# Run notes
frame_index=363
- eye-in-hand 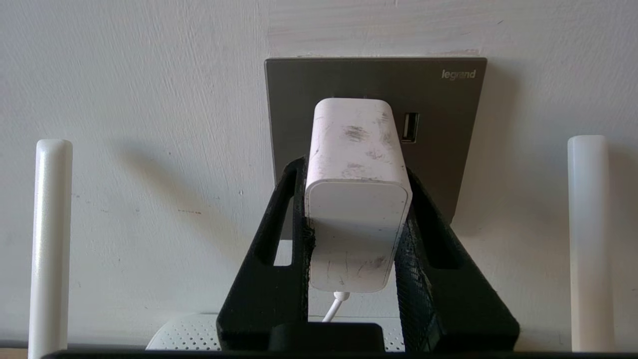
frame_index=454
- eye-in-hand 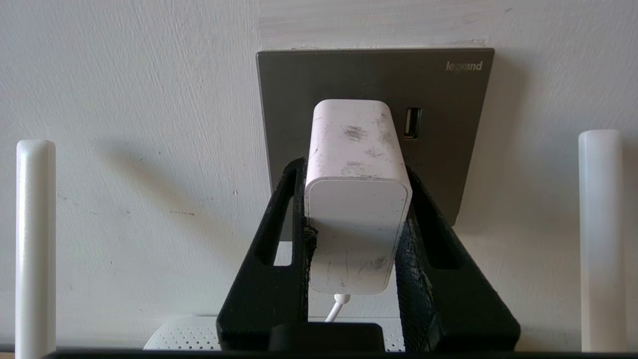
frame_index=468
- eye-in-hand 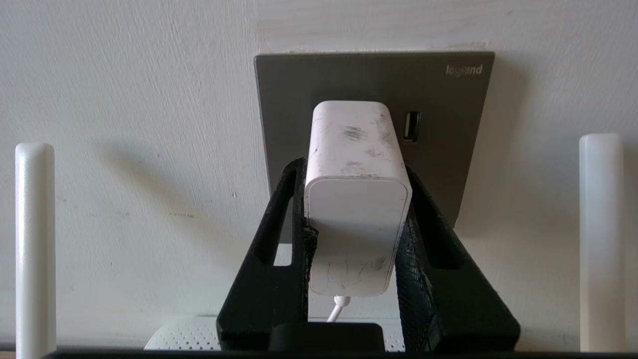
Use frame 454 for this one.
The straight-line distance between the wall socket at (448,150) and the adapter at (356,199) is 60 millimetres.
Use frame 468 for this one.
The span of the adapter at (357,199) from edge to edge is 29 millimetres.
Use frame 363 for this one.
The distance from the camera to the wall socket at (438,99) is 127 millimetres.
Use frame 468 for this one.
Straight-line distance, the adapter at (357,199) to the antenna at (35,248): 136 millimetres.
